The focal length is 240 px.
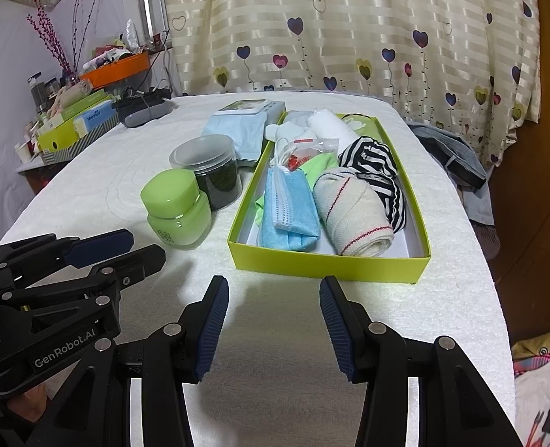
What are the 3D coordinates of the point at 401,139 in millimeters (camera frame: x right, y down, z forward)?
(213, -140, 352)

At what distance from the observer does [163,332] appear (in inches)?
2.86

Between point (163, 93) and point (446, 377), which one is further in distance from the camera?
point (163, 93)

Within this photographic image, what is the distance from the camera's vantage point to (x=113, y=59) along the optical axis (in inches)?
22.66

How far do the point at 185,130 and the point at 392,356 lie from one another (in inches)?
18.99

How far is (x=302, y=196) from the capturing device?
7.21 inches

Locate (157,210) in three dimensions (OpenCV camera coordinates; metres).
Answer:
(-0.096, -0.011, 0.183)

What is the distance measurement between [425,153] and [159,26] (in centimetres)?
107.6

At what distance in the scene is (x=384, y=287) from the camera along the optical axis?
0.17 meters

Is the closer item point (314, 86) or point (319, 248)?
point (319, 248)

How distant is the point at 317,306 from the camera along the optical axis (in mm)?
167

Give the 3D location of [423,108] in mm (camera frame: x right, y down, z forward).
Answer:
(549, -421, 702)

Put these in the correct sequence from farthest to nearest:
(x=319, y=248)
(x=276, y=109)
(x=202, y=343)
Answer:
(x=276, y=109) → (x=319, y=248) → (x=202, y=343)

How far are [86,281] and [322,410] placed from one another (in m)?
0.15

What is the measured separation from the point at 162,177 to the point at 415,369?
0.728 ft

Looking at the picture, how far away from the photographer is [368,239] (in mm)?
154

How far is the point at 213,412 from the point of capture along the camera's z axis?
115 millimetres

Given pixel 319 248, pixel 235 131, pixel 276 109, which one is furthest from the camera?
pixel 276 109

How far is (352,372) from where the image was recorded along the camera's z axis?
67 mm

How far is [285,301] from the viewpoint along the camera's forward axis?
17.3cm

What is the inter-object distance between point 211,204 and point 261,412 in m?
0.19

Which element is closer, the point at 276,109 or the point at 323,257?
the point at 323,257

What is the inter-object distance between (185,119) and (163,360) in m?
0.53
